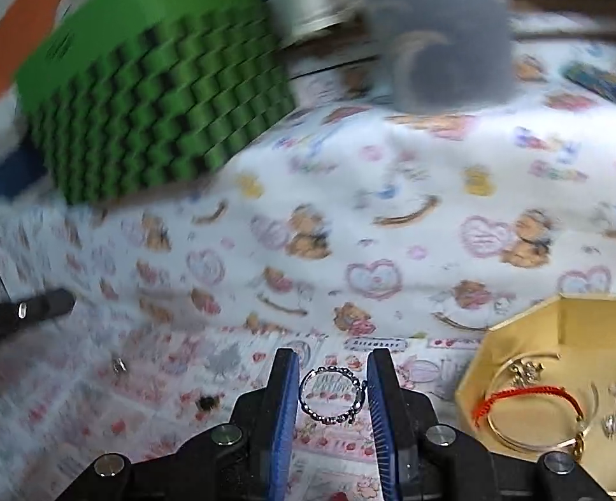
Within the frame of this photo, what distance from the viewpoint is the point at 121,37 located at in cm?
18.0

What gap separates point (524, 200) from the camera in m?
0.176

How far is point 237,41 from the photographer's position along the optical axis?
234 mm

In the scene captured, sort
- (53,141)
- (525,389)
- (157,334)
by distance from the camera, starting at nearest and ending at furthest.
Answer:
(525,389), (53,141), (157,334)

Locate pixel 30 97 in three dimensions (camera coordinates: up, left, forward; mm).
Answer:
(119, 219, 231)

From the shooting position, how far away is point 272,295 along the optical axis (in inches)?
11.30

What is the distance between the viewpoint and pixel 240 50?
238 millimetres

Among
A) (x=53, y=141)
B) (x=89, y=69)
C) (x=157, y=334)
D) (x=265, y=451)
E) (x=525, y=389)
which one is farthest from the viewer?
(x=157, y=334)

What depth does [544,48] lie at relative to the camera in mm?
211

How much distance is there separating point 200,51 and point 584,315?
270mm

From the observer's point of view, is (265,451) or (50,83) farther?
(50,83)

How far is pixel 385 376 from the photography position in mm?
100

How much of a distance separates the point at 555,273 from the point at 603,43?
0.175 m

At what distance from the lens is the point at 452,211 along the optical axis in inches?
7.83

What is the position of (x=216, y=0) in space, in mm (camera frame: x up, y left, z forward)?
(160, 61, 210)

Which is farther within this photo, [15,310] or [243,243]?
[243,243]

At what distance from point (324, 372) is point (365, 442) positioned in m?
0.062

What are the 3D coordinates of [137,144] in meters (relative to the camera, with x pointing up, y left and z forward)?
(0.066, 0.107, 0.222)

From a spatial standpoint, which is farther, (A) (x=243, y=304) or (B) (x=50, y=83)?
(A) (x=243, y=304)

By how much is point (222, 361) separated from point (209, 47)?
0.222 meters

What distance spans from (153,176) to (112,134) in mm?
42

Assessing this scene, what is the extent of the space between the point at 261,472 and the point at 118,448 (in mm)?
223

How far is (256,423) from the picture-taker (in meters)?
0.084
